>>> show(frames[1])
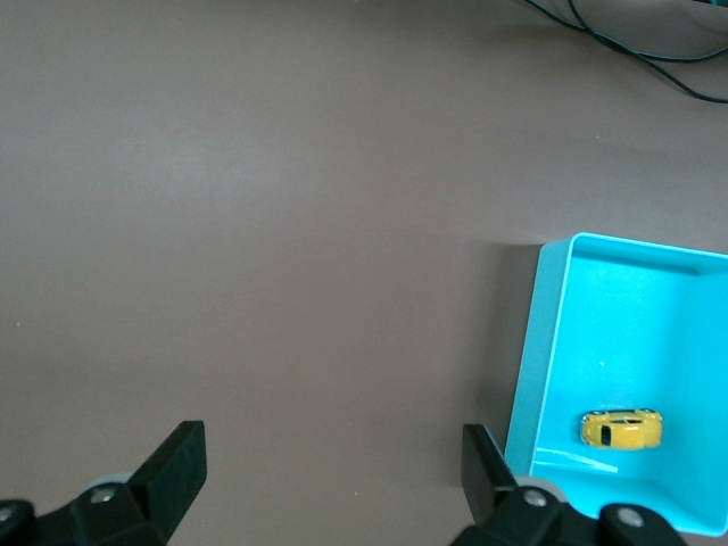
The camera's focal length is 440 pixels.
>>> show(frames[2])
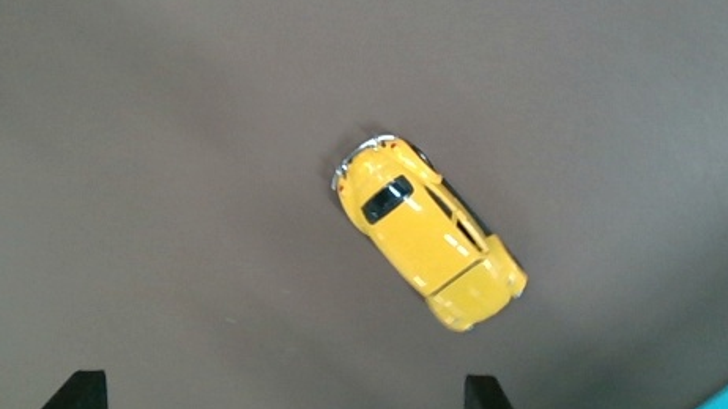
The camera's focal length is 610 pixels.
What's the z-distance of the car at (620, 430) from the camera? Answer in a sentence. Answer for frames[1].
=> The car at (620, 430) sits 56.6 cm from the camera.
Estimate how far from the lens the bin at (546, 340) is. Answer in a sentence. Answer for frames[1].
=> The z-distance from the camera to the bin at (546, 340) is 51.5 cm.
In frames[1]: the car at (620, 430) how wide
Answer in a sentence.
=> To grasp the car at (620, 430), the gripper must open about 4.9 cm.
